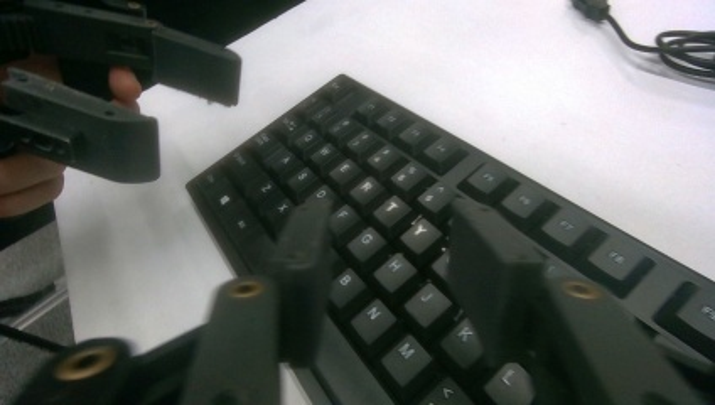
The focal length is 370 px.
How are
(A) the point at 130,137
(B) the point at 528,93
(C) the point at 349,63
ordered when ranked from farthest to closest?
(C) the point at 349,63, (B) the point at 528,93, (A) the point at 130,137

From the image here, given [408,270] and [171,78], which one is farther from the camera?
[171,78]

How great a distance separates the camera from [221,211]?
7.80 inches

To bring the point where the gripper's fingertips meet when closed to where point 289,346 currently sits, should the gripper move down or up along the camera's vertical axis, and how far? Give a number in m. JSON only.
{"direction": "down", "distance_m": 0.021}

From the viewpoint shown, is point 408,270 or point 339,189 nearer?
point 408,270

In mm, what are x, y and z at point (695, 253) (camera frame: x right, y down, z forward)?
(134, 20, 145)

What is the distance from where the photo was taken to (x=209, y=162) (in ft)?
0.840

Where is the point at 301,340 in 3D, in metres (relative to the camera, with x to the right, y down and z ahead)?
(-0.011, 0.026, 0.070)

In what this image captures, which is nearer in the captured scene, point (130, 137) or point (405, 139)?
point (130, 137)

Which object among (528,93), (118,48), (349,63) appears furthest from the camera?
(349,63)

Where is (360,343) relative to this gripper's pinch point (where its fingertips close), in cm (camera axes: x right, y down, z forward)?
(-0.8, 4.7, 2.6)

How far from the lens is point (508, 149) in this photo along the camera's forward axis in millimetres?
200

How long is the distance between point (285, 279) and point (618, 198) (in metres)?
0.167

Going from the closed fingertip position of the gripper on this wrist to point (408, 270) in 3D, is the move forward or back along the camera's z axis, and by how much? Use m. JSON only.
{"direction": "forward", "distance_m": 0.034}

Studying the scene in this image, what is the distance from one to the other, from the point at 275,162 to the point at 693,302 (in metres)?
0.186

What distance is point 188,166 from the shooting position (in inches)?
10.24

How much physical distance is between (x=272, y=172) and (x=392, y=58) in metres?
0.142

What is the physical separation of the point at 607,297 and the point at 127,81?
200 mm

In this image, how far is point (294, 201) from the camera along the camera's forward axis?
19.3 cm

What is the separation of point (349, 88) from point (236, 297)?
0.641 ft

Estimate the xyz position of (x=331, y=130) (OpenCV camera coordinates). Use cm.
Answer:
(-1.5, -4.1, 21.1)

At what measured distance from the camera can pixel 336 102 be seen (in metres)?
0.233

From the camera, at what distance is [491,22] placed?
0.280 metres

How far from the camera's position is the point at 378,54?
0.954 ft

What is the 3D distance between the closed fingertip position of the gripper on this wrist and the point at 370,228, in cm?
5.2

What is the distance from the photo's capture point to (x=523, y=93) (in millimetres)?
224

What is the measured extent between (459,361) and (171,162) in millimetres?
239
